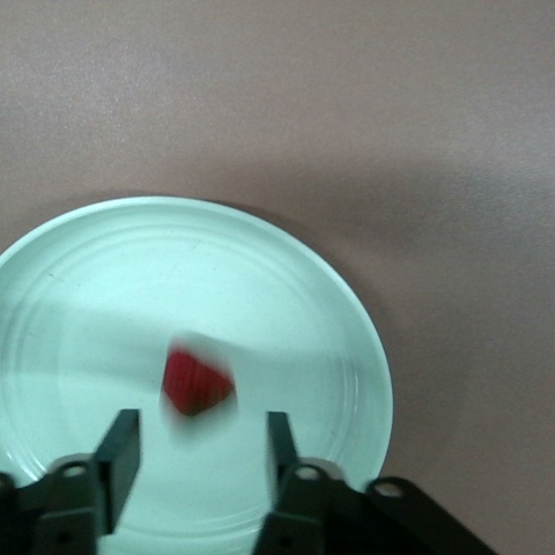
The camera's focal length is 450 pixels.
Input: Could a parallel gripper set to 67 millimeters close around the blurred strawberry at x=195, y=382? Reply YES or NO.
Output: YES
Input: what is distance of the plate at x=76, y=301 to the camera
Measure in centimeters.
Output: Around 20.8 centimeters.
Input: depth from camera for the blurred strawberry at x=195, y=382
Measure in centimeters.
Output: Roughly 20.1 centimeters.
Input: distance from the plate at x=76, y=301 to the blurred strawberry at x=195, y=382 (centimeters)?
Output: 6.7 centimeters
